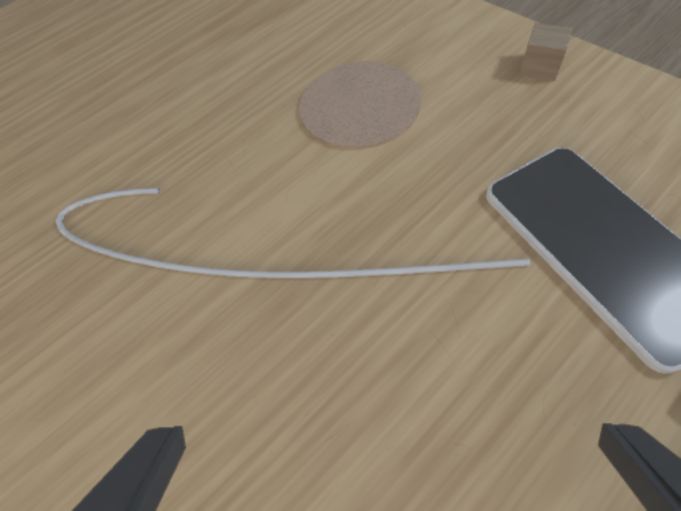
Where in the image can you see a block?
[545, 51]

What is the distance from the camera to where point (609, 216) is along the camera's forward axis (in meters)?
0.264

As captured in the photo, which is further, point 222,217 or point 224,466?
point 222,217

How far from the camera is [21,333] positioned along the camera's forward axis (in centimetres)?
28.2

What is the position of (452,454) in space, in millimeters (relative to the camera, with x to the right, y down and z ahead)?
(57, 102, 216)

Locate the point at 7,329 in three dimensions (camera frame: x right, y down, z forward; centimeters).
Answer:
(-22.4, 5.0, 28.4)

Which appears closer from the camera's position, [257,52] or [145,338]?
[145,338]

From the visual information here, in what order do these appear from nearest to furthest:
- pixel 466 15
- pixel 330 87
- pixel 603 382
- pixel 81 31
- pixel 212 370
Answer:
pixel 603 382 < pixel 212 370 < pixel 330 87 < pixel 466 15 < pixel 81 31

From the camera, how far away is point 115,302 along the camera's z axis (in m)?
0.285

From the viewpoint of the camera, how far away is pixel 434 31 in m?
0.388

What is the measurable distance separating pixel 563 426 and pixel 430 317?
8.7 cm

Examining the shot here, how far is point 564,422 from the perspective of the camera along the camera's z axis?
217 mm

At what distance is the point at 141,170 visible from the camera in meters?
0.343

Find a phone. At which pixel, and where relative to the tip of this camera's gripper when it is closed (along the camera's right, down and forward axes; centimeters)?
(600, 249), offset (14.3, -4.9, 14.6)

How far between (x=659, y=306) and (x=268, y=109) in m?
0.310

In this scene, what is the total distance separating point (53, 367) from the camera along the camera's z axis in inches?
10.49

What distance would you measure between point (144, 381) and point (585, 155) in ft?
1.081

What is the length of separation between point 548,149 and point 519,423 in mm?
193

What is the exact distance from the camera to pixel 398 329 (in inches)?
9.93
